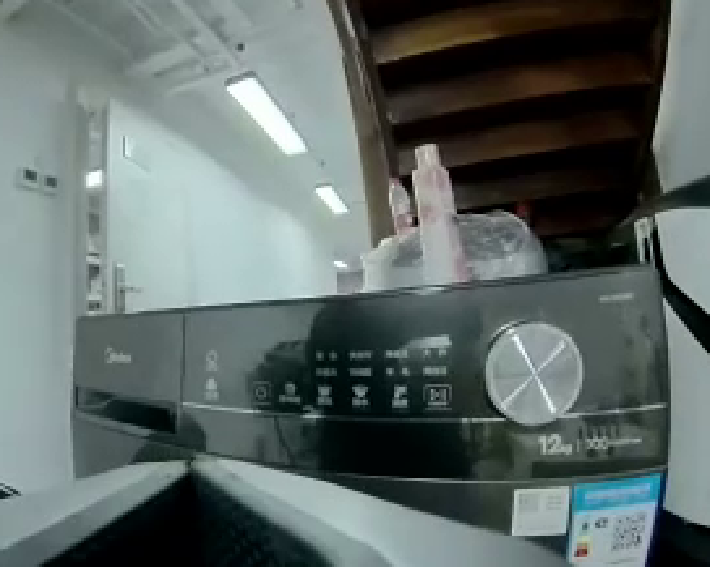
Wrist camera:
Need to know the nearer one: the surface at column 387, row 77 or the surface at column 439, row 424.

The surface at column 439, row 424.

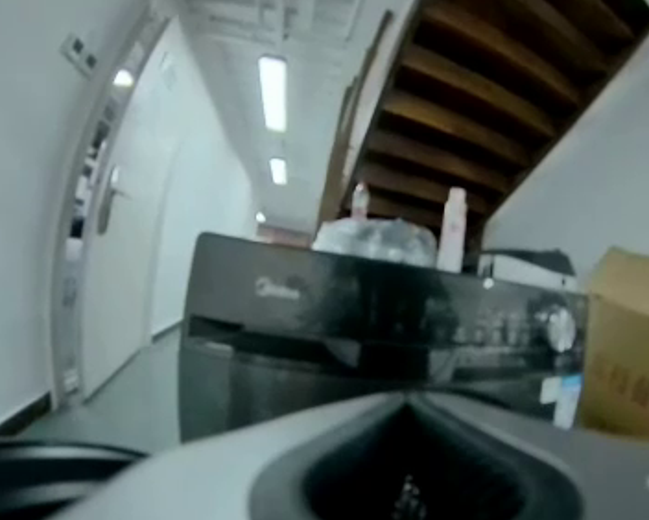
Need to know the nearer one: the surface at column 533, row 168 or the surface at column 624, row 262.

The surface at column 624, row 262.

